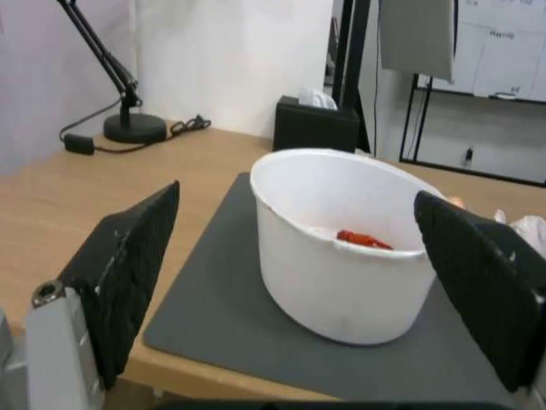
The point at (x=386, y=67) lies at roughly 2.001 m from the camera.
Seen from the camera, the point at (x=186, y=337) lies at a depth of 0.292 m.
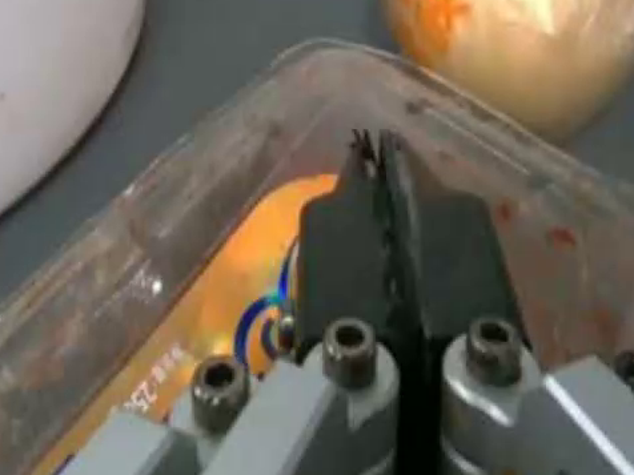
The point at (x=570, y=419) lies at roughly 0.076 m from the camera.
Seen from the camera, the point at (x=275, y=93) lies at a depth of 0.211 m.
